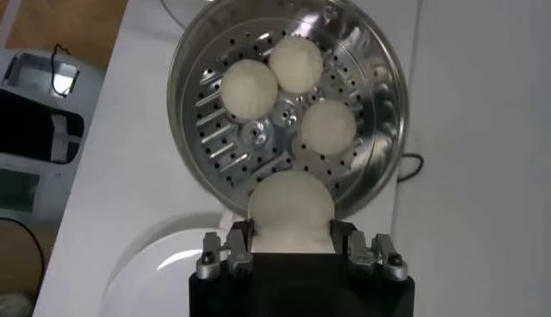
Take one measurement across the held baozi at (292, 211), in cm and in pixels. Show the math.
Actual span ≈ 7.2 cm
Edge pixels: (249, 211), (334, 211)
Span in pixels = 334 − 249 = 85 px
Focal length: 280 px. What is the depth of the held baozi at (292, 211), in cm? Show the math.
Distance from the camera = focal length × actual span ÷ span in pixels = 280 × 7.2 ÷ 85 = 23.7 cm
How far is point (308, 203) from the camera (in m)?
0.23
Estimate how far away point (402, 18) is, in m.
0.64
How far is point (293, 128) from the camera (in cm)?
40.3
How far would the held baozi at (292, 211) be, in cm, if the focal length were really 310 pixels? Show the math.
Distance from the camera = focal length × actual span ÷ span in pixels = 310 × 7.2 ÷ 85 = 26.3 cm
